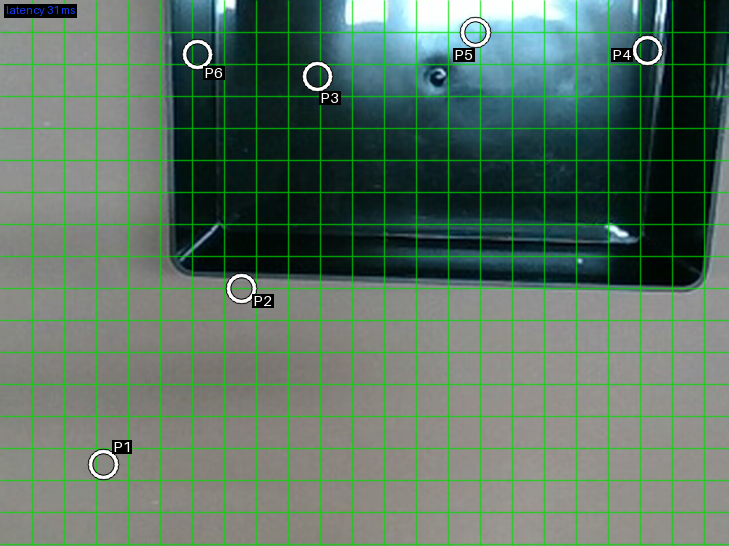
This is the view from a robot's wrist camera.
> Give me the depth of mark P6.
54.9 centimetres.
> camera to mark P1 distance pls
About 65.3 centimetres.
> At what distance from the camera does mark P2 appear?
Depth: 62.1 centimetres.
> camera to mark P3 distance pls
58.9 centimetres.
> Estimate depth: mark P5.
58.0 centimetres from the camera.
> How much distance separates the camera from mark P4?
About 57.9 centimetres.
